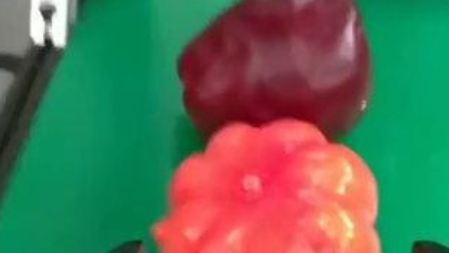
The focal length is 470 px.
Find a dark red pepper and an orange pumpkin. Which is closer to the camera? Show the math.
Dark red pepper: at (276, 54), depth: about 18.6 cm
Orange pumpkin: at (270, 227), depth: about 14.6 cm
Comparison: 14.6 < 18.6
Closer to the camera: orange pumpkin
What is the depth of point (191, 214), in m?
0.157
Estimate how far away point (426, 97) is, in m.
0.273
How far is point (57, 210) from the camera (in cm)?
21.2
